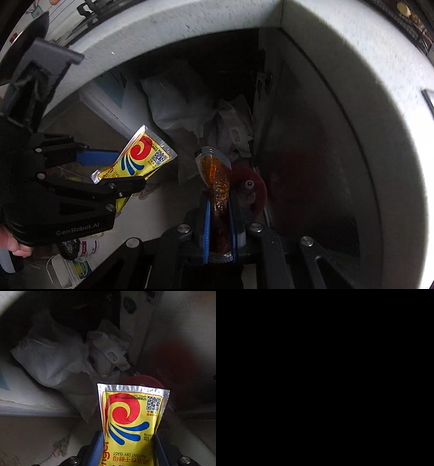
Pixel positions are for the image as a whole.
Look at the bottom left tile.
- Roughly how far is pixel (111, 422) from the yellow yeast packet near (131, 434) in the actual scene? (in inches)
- Estimated: 0.7 in.
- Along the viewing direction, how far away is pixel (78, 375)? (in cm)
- 46.6 cm, roughly.
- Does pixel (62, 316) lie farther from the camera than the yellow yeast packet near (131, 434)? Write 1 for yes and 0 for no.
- 1
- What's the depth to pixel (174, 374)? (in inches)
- Roughly 16.7 in.
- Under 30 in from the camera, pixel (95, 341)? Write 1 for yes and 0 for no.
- 1
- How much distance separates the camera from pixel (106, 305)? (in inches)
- Looks like 17.1 in.
